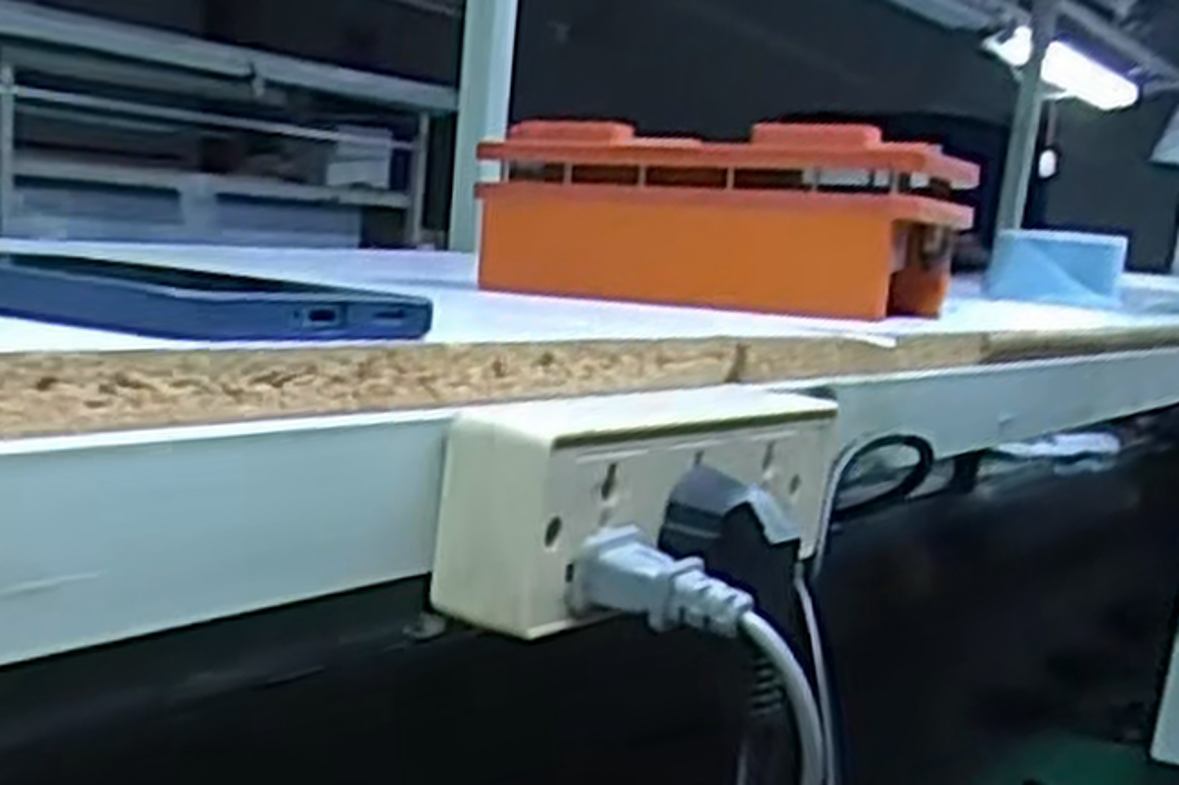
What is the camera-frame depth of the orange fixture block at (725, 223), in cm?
79.4
